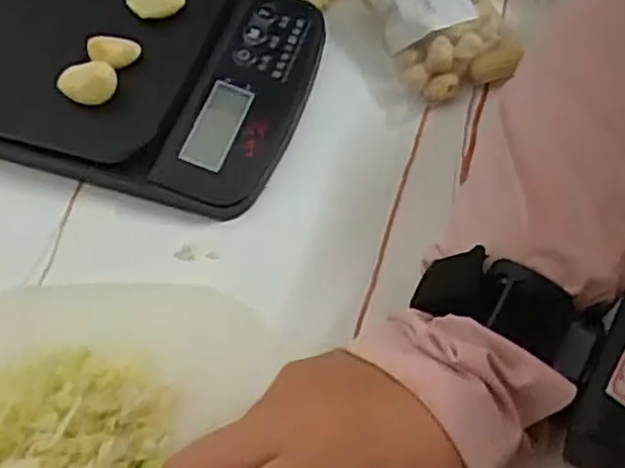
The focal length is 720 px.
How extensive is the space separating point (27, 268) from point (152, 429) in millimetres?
104

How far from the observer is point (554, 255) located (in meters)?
0.269

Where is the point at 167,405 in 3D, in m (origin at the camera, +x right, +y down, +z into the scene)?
(-0.061, 0.072, 0.308)

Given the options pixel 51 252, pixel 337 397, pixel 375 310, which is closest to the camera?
pixel 337 397

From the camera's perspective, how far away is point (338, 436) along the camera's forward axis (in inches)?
8.85

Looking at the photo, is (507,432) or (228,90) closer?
(507,432)

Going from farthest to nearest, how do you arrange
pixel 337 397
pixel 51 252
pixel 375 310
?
pixel 51 252, pixel 375 310, pixel 337 397

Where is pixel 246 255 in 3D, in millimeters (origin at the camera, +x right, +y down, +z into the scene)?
(-32, 10, 351)

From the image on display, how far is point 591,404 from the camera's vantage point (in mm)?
260

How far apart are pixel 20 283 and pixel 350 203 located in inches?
6.31

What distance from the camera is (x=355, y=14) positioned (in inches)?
15.22

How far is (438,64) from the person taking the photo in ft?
1.192

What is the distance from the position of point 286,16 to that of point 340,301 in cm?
15.9

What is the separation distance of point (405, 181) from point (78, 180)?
16.4 cm

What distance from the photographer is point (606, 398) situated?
26.0cm

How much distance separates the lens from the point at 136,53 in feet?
1.205

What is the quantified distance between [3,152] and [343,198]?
6.77 inches

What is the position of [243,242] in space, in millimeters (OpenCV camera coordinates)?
(-34, 4, 355)

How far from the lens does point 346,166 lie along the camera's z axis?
37.2 cm

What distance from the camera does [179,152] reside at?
35.1 cm

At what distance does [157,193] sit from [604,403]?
21.9 cm

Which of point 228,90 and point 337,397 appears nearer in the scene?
point 337,397

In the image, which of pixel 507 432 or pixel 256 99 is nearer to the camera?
pixel 507 432
